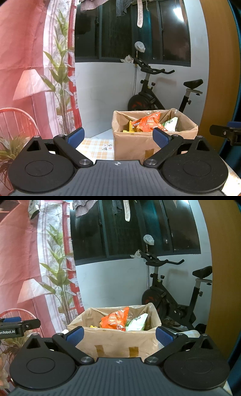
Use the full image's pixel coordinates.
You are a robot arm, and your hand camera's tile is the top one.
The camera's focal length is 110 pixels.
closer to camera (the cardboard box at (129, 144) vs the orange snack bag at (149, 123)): cardboard box
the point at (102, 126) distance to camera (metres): 1.547
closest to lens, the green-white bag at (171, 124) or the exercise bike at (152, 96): green-white bag
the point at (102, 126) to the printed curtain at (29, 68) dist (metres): 1.280
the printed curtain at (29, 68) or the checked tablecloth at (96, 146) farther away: checked tablecloth
